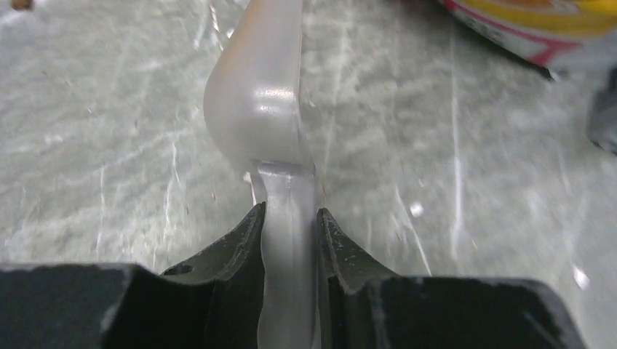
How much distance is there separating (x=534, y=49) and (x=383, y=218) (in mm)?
143

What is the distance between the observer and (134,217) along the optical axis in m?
0.145

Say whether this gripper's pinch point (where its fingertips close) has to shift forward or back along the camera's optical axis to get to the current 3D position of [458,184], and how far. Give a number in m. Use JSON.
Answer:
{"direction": "forward", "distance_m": 0.033}

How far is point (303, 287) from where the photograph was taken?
0.475ft

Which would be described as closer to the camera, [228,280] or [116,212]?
[228,280]

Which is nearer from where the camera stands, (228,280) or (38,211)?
(228,280)

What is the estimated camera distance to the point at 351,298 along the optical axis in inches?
1.66

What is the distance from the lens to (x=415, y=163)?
7.08 inches

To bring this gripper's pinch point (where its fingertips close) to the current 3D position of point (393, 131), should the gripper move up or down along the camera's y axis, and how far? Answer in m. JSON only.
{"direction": "up", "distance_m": 0.043}

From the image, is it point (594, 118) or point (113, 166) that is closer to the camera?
point (113, 166)

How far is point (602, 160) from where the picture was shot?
0.207 meters

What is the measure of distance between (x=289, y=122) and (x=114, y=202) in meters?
0.090

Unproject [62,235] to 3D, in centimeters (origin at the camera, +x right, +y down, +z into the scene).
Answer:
(-10.9, 2.6, 13.7)

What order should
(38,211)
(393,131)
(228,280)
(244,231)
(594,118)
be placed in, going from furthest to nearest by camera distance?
(594,118), (393,131), (38,211), (244,231), (228,280)

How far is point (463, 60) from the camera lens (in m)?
0.208

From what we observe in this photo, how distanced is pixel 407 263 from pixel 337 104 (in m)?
0.095

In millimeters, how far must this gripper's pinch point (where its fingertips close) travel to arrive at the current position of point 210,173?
47

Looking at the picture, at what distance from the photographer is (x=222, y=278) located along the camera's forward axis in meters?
0.067

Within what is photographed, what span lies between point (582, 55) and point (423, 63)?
9.2 cm

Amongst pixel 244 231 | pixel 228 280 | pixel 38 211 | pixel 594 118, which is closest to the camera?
pixel 228 280

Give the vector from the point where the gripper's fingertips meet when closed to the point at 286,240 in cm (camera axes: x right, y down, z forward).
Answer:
(-0.4, 1.3, 0.1)

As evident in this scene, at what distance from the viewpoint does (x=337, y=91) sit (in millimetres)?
183

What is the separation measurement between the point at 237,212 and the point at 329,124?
2.74 inches

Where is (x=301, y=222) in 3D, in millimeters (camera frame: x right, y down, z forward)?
(-3, 22, 154)

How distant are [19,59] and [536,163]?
295mm

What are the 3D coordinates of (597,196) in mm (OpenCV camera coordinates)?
(185, 13, 198)

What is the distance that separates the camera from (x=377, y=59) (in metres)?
0.195
